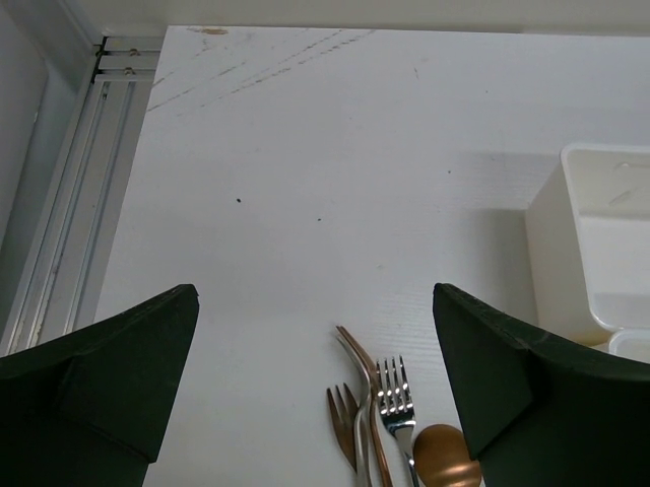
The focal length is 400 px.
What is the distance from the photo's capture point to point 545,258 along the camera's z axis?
0.326m

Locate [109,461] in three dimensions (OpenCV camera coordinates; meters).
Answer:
(-0.051, 0.049, 0.092)

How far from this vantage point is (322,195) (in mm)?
387

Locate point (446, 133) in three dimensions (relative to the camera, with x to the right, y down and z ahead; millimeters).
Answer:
(124, -121, 415)

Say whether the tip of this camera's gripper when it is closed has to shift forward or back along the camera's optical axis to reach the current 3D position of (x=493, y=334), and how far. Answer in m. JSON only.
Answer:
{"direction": "back", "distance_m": 0.054}

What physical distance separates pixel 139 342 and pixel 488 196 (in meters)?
0.357

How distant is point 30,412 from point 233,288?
0.286 meters

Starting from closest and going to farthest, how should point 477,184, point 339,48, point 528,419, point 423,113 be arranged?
point 528,419, point 477,184, point 423,113, point 339,48

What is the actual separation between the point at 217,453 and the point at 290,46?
42.5 centimetres

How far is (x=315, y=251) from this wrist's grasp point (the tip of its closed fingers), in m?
0.217

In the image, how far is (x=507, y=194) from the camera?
0.388 meters

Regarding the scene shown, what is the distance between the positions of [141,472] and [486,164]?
390 mm

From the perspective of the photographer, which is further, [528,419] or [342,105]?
[342,105]

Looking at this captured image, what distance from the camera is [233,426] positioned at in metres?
0.311

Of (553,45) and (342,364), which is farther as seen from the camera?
(553,45)

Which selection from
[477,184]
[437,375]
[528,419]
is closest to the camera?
[528,419]

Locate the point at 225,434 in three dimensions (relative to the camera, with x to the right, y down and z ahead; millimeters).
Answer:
(-80, 145, 308)

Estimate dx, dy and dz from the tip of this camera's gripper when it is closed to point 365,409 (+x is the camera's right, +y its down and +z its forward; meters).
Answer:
(0.035, 0.109, 0.160)

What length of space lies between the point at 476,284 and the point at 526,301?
0.147 ft

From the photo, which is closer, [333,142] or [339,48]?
[333,142]

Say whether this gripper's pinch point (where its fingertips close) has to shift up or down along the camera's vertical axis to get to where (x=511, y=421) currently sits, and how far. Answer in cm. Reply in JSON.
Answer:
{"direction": "down", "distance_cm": 2.2}

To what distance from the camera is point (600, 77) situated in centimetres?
44.3

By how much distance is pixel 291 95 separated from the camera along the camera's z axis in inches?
17.05

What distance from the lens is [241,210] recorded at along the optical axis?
38.1 cm

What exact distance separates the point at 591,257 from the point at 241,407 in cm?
33.5

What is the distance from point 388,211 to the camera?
381mm

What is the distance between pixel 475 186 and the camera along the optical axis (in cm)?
39.1
